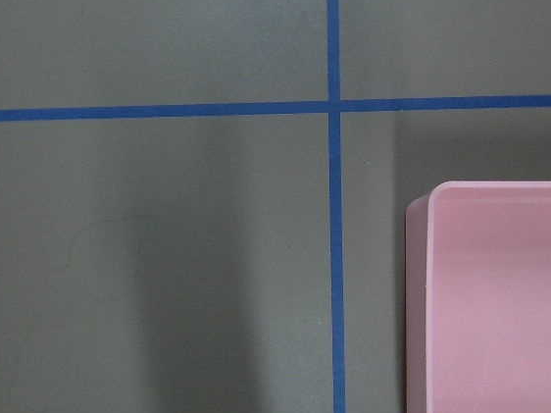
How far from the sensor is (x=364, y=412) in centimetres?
37.7

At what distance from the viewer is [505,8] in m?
0.371

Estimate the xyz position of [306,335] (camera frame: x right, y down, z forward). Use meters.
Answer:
(0.026, 0.109, 0.380)

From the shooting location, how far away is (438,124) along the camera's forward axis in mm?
374

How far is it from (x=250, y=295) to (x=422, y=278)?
150 millimetres

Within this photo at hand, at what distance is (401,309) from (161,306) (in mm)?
202

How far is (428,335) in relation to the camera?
277 millimetres

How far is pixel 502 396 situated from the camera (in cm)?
36.7

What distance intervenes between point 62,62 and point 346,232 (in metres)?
0.283

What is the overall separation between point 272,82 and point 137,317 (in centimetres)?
22.9

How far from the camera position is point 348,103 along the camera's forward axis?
37.9 cm

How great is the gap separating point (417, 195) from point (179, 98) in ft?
0.709

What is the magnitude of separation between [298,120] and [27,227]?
250mm

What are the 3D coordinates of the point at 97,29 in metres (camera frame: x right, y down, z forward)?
(-0.153, -0.151, 0.392)

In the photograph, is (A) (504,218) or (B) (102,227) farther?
(B) (102,227)

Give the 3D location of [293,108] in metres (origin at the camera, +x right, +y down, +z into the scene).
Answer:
(0.015, -0.083, 0.382)

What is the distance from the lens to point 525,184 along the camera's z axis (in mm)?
271

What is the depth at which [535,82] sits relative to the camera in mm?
370

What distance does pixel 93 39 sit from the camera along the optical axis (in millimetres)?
392

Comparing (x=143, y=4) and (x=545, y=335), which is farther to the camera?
(x=143, y=4)
